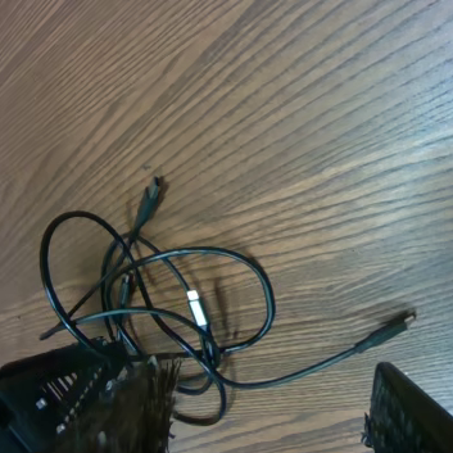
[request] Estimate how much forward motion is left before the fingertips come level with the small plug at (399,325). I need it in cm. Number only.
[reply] 14.4
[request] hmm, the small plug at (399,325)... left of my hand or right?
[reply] right
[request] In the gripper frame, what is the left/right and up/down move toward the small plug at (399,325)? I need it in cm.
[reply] right by 7.7, then down by 9.4
